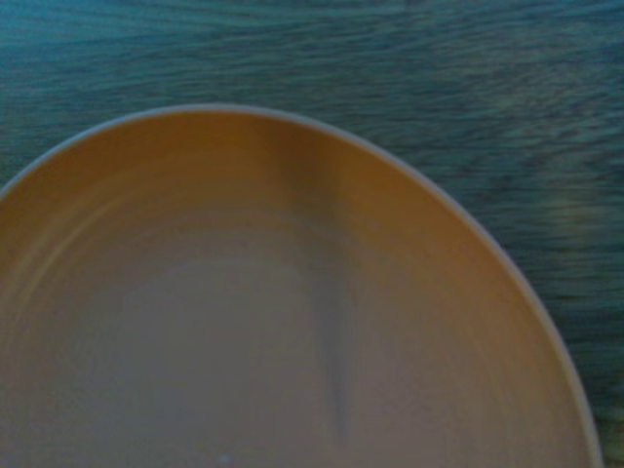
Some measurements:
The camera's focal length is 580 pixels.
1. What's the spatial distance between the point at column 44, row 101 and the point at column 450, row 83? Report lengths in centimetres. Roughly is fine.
13 cm
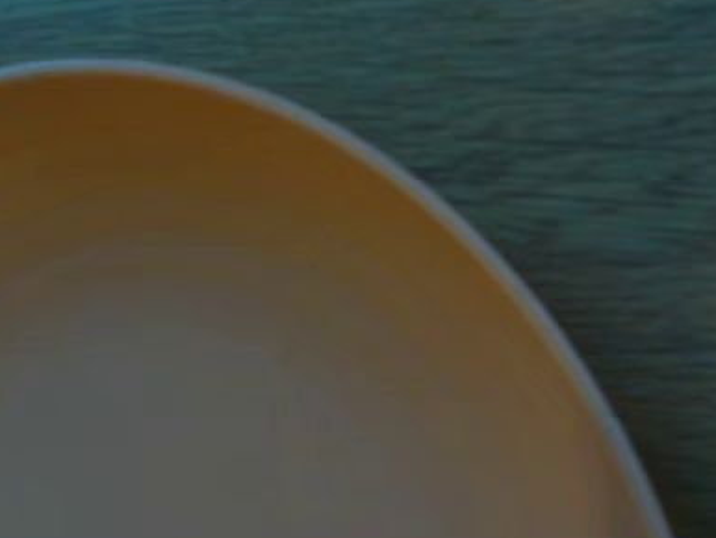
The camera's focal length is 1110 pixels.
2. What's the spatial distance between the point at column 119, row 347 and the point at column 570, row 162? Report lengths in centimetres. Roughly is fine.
8 cm
